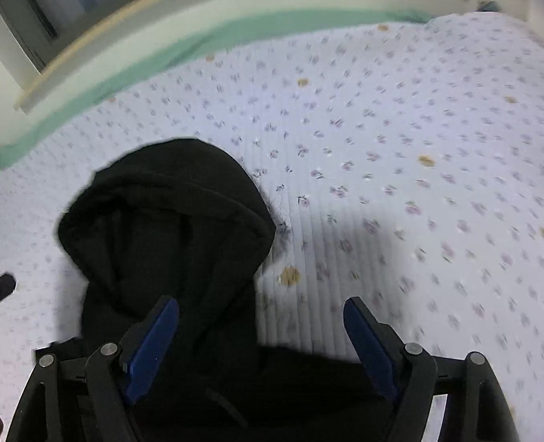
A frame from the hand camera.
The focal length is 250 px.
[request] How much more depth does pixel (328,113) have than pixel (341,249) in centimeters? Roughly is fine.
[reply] 8 cm
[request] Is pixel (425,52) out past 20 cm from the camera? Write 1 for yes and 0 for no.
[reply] 1
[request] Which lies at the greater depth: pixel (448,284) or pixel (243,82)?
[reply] Pixel (243,82)
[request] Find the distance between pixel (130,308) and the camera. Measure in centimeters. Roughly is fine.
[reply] 24 cm
